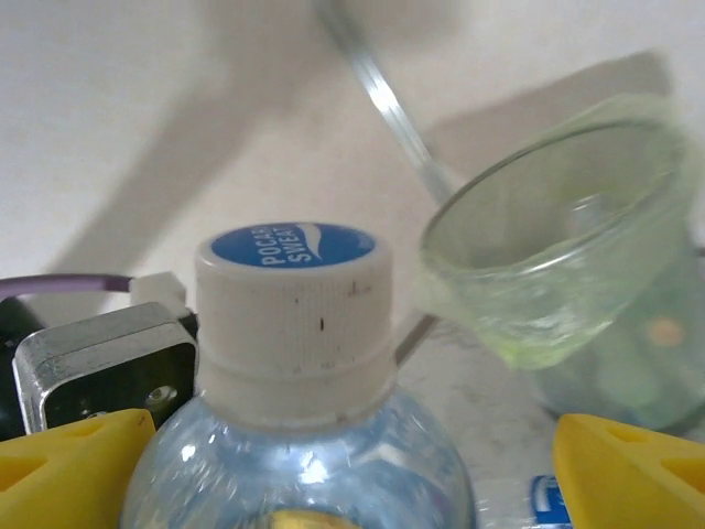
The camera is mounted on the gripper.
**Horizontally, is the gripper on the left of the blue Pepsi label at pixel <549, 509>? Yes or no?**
yes

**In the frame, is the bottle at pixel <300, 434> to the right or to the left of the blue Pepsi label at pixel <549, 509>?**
left

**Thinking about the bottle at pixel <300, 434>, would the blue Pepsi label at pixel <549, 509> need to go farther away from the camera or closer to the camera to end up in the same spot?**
closer

